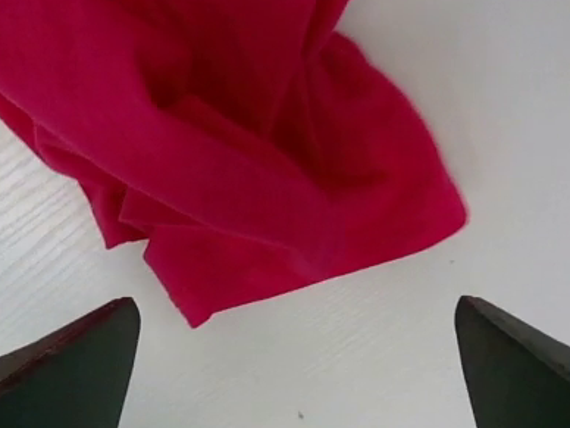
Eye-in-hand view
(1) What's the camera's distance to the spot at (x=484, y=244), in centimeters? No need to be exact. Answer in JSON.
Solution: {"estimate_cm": 31}
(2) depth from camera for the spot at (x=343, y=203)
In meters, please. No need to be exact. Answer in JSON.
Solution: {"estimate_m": 0.28}
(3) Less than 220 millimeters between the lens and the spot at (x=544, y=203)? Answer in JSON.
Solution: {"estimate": false}
